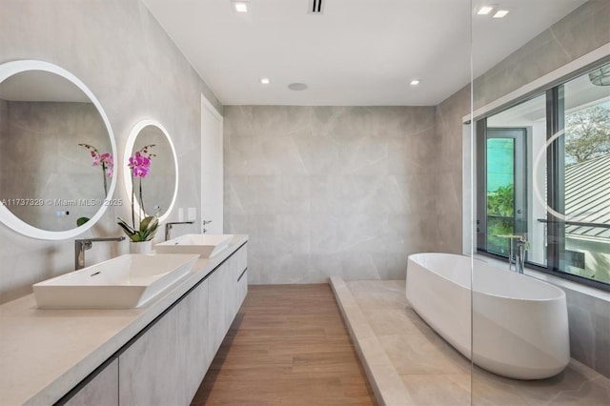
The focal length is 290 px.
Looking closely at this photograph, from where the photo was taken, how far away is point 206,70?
303 centimetres

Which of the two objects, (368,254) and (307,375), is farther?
(368,254)

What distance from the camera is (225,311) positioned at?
209 cm

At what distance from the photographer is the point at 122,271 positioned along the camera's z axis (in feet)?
4.75

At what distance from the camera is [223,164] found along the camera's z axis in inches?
161

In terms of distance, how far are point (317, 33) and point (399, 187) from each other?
2.55 m

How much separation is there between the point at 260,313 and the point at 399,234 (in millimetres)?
2323

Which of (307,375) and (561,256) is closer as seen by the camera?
(561,256)

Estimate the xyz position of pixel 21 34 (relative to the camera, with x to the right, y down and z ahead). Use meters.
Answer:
(-1.13, -0.67, 1.13)

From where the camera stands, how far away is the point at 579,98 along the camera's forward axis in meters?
1.30

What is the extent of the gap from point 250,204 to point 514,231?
3.23 metres

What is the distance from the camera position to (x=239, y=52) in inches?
106

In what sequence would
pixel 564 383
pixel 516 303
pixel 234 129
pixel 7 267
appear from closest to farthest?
pixel 7 267 < pixel 564 383 < pixel 516 303 < pixel 234 129

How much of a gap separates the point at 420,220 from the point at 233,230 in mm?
2772

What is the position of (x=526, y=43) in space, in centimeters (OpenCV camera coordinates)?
(120, -86, 154)

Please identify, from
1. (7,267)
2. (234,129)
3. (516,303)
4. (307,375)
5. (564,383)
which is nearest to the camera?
(7,267)

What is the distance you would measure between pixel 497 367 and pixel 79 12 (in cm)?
287

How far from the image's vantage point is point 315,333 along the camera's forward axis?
266 centimetres

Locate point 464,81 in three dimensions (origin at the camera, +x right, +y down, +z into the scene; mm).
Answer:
(1887, -1437, 3371)

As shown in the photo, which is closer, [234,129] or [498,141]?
[498,141]

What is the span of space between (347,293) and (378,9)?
9.38ft

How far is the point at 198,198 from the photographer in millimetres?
3121

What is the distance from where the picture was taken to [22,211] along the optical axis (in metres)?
1.15
